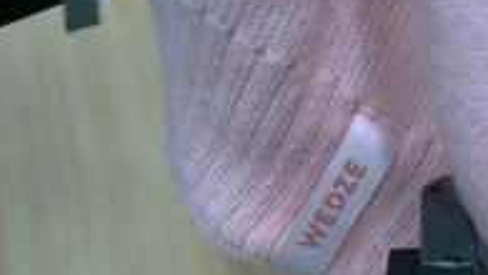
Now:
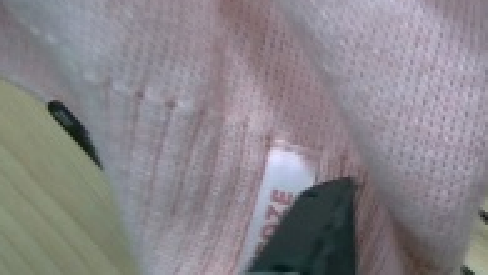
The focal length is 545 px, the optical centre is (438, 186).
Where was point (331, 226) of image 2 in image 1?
on the gripper
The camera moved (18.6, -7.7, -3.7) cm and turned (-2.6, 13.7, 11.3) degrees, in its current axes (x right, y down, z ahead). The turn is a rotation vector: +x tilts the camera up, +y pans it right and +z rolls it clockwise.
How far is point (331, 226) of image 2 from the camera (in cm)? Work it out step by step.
Same point in image 1: it moves with the camera, so can't triangulate
Depth ≈ 8.7 cm
